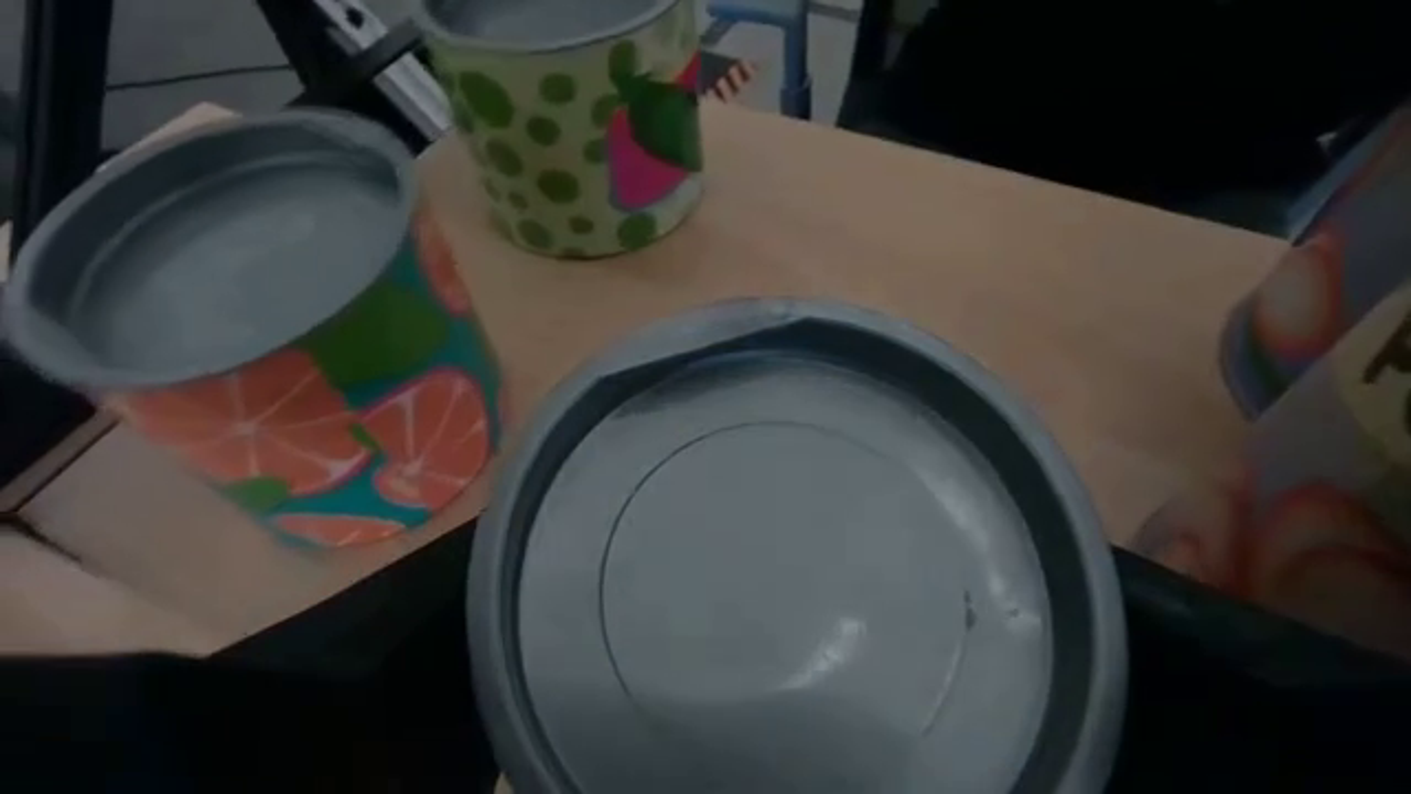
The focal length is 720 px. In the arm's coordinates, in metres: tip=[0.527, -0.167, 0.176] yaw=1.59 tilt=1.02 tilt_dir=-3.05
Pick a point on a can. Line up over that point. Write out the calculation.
Can: pixel (794, 576)
Spot straight below the gripper: (776, 527)
Gap right in the image ≈ 0.003 m
Gap up in the image ≈ -0.020 m
Image right, in the arm's axes = (cos(yaw), sin(yaw)) = (cos(1.59), sin(1.59)) = (-0.019, 1.000)
Image up, in the arm's axes = (-sin(yaw), cos(yaw)) = (-1.000, -0.019)
Move = gap right * image right + gap up * image up = 0.003 * (-0.019, 1.000) + (-0.020) * (-1.000, -0.019) = (0.020, 0.003) m
Goal = tip + move = (0.527, -0.167) + (0.020, 0.003) = (0.547, -0.164) m
Distance to move = sqrt(0.020^2 + 0.003^2) = 0.02022 m
Lined up already (within 0.02 m)? 0.02022 >= 0.02, so no
